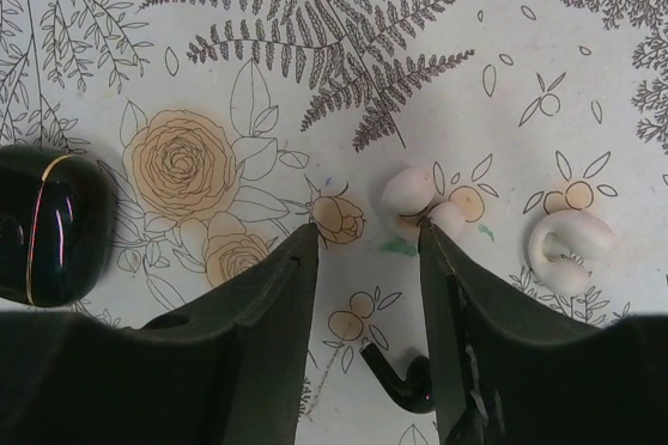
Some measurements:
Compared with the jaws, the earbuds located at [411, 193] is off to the right.
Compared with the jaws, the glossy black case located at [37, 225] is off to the left.
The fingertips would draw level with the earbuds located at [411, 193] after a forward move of 15 millimeters.
